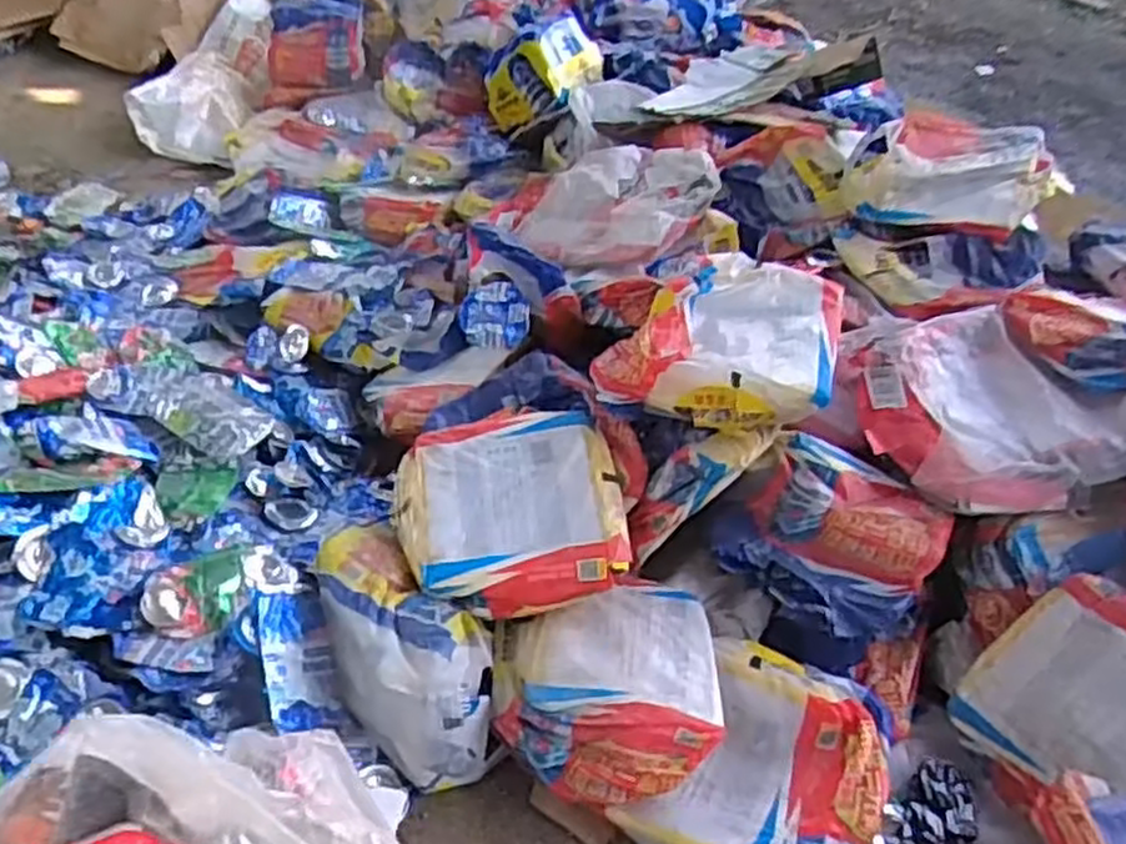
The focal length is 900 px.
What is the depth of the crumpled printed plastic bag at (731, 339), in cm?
111.2
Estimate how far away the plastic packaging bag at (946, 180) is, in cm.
133.1
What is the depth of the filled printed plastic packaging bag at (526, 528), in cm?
105.2
